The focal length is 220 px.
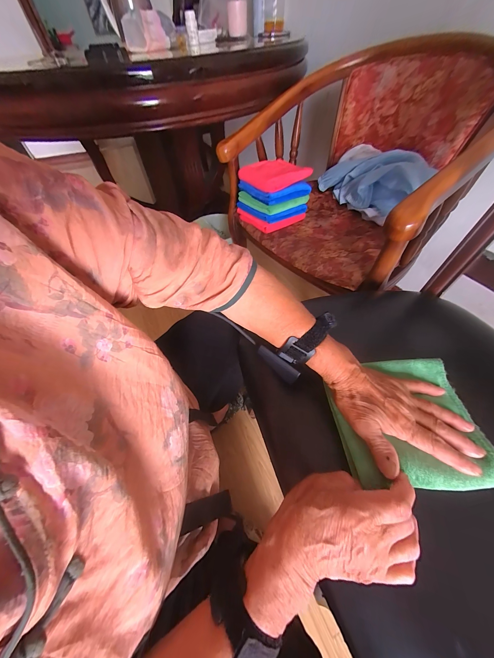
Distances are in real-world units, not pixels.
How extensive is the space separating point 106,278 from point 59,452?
0.135 m

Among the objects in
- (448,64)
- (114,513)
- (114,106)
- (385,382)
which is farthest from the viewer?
(114,106)

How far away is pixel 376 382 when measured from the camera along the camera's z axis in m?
0.274

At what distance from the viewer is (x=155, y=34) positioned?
95.8 centimetres

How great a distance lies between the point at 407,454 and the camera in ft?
0.807

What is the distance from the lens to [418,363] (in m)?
0.316

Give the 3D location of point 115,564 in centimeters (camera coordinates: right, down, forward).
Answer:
(-9.5, 17.1, 16.2)

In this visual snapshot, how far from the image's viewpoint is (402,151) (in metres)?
0.664

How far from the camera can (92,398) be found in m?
0.185

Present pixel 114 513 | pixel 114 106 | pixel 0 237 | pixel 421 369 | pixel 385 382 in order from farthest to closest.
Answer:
pixel 114 106
pixel 421 369
pixel 385 382
pixel 114 513
pixel 0 237

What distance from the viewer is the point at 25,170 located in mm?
152

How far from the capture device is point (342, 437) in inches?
10.56

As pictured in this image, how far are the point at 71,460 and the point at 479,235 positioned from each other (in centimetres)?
58.5

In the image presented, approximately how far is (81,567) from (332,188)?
1.073m

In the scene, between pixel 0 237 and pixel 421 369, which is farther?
pixel 421 369

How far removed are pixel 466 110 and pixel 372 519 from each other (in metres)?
0.886

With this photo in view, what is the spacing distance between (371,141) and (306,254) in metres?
0.504

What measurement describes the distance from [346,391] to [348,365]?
0.031 metres

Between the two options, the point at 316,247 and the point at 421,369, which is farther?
the point at 316,247

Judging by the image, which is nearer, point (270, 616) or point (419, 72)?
point (270, 616)

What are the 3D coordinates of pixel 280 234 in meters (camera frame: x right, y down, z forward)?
(0.106, -0.302, 0.710)

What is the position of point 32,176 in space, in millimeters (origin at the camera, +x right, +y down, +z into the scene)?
(-149, -106, 154)

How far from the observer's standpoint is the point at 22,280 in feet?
0.484
